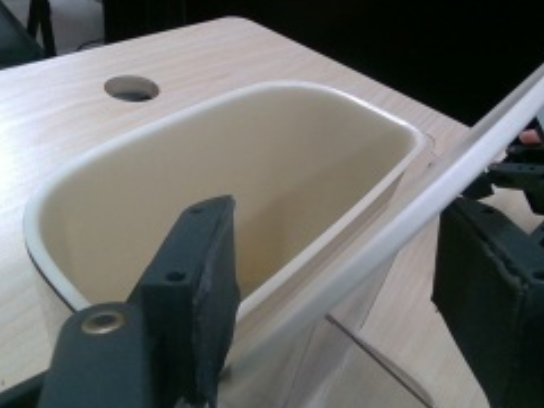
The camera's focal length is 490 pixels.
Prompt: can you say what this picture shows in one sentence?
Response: a dark robot gripper is close to an open cream bin on a light wood-look table, with a pale lid or panel edge slanting up at the right.

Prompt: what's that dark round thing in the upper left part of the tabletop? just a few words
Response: a round hole in the table

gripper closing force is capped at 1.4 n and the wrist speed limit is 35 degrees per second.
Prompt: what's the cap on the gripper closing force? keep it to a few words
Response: 1.4 n

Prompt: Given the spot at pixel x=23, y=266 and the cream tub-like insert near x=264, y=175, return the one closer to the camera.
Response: The cream tub-like insert near x=264, y=175 is the nearer one.

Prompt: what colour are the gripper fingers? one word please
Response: black

